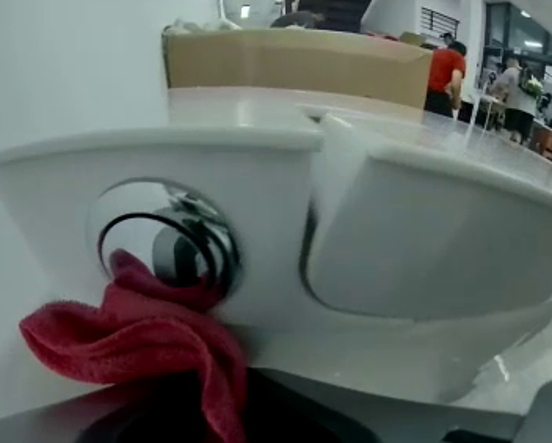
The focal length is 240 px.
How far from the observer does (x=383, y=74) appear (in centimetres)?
62.1

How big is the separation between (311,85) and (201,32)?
1.027 ft

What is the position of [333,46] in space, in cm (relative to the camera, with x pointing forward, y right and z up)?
(56.8, 16.5, 45.5)

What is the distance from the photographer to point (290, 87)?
1.982 feet

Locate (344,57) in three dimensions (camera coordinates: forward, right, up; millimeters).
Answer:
(584, 194, 432)

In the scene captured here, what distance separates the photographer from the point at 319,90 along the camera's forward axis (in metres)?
0.616

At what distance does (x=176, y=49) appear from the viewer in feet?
1.693

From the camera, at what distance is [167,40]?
0.500 metres

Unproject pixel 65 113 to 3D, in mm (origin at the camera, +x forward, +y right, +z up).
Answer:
(180, -212, 123)

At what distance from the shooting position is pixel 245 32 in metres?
0.527

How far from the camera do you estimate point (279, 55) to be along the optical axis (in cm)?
56.5

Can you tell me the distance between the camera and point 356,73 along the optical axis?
60.8 cm

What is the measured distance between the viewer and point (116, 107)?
296mm
